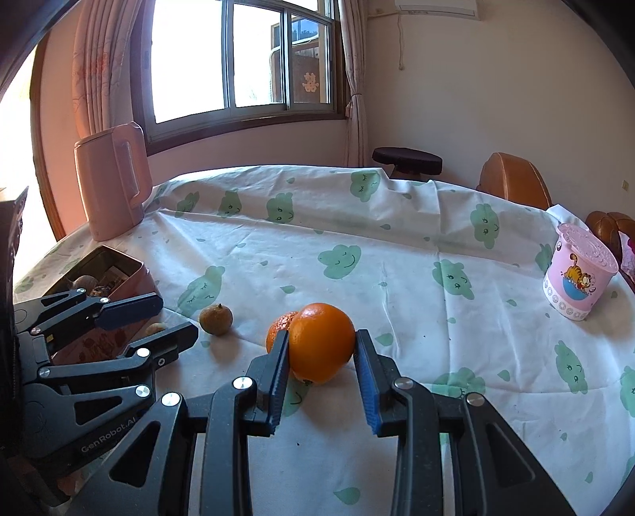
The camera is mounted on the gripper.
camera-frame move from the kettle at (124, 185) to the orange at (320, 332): 370 millimeters right, 192 millimeters down and 220 millimeters back
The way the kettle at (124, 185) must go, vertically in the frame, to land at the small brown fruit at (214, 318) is down.
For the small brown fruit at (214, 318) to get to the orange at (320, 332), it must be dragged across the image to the right.
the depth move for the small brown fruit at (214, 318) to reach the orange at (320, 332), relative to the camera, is closer
